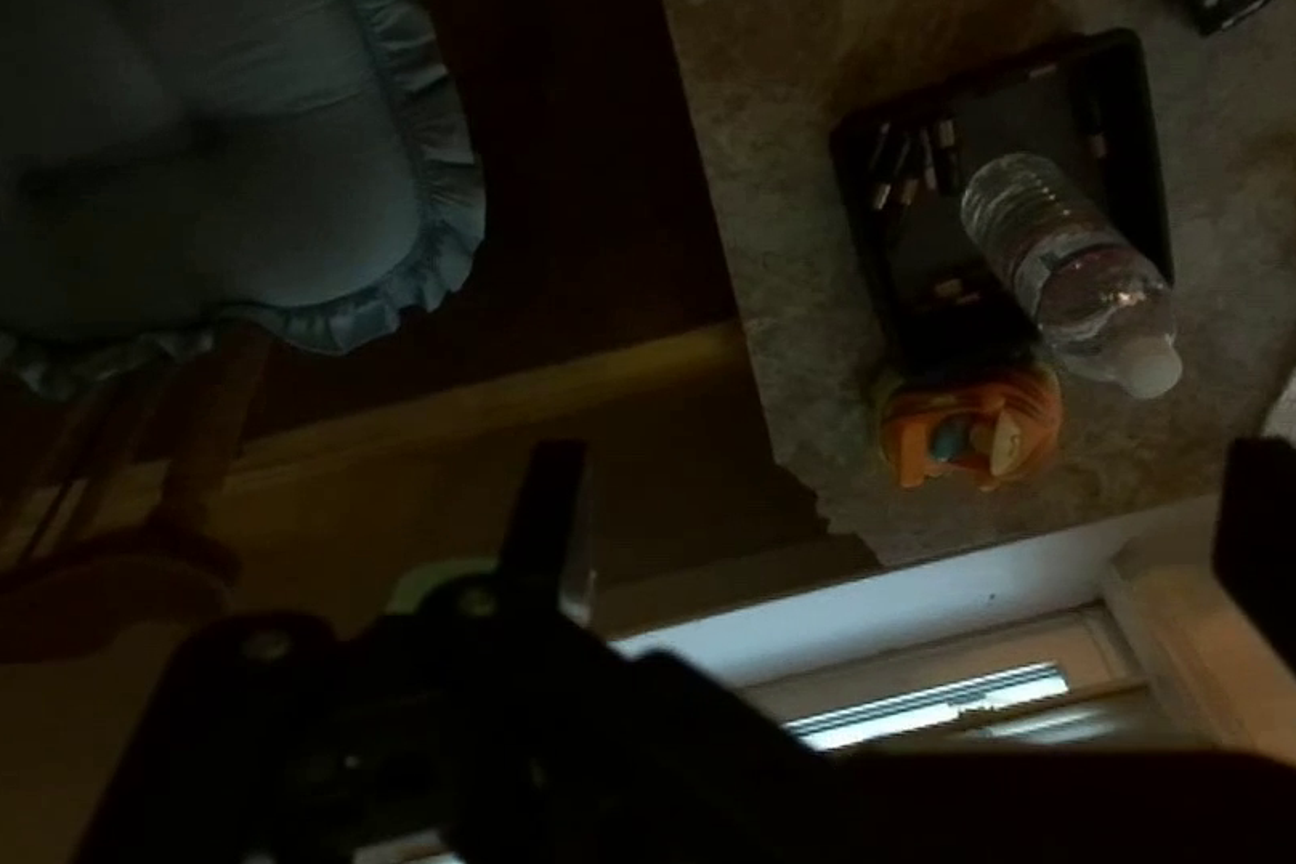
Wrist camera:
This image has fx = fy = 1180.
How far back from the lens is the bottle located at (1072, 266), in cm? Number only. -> 57.2
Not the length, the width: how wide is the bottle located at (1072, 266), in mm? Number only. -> 57
